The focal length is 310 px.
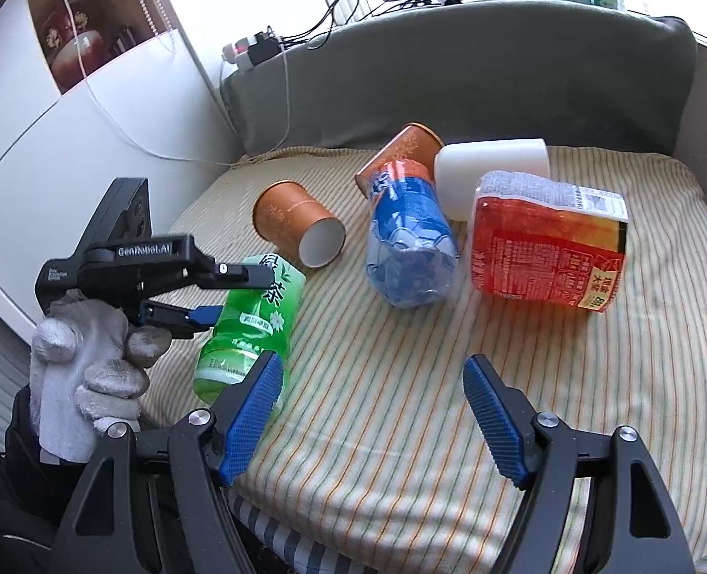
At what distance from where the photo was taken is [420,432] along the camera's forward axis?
162 millimetres

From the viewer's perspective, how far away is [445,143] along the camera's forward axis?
40.5 centimetres

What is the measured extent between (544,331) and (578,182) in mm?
183

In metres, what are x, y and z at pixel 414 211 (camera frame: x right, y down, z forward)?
(0.040, -0.050, 0.196)

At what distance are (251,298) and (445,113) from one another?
366mm

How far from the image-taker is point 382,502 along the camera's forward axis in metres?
0.140

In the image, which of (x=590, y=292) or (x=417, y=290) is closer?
(x=590, y=292)

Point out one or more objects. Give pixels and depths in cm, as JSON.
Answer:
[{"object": "orange-red bottle", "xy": [547, 248], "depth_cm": 13.6}, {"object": "blue bottle", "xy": [409, 243], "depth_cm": 17.8}, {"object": "power strip", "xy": [250, 52], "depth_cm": 42.3}, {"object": "green tea bottle", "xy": [250, 322], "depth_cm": 18.8}, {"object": "striped cushion", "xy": [418, 386], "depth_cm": 18.1}, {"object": "white cup", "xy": [476, 158], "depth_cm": 21.1}]

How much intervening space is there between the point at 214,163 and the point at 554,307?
69.4cm

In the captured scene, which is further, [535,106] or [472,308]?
[535,106]

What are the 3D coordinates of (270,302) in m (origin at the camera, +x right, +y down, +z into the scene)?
(-0.056, 0.011, 0.201)

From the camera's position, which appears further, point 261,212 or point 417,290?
point 261,212

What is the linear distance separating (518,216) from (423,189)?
0.096 meters

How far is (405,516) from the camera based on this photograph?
131 millimetres

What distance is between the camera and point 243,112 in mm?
538

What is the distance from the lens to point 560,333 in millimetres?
163

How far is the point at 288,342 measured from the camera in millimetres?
209

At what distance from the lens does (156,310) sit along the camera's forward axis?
209 millimetres
